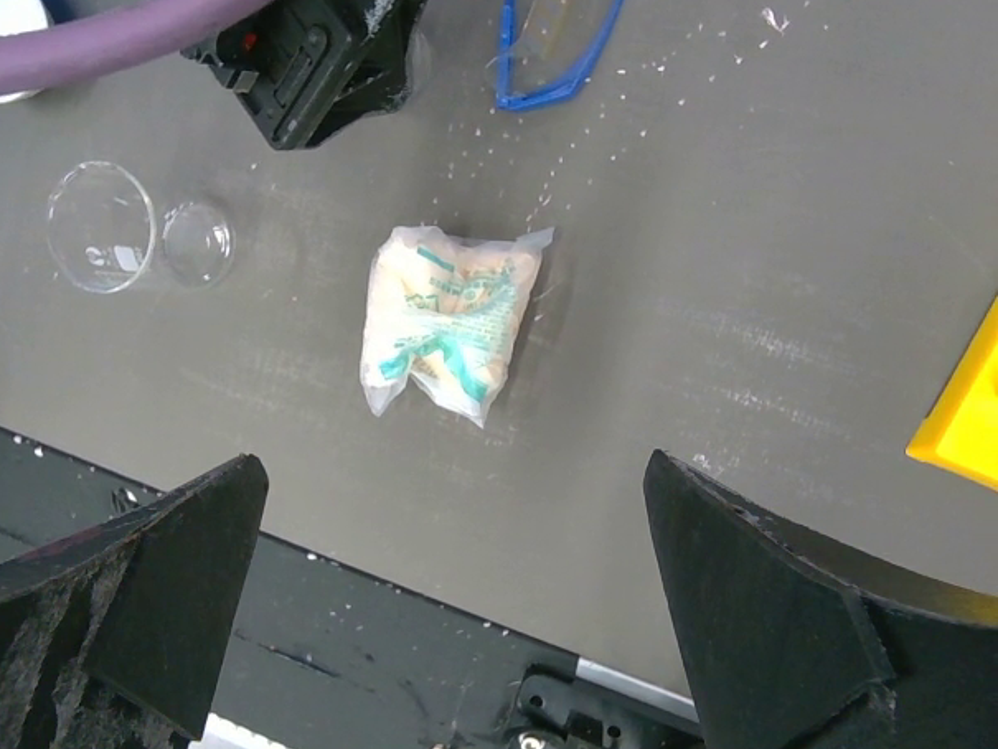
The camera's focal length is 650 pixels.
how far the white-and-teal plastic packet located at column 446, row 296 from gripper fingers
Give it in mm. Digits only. 160
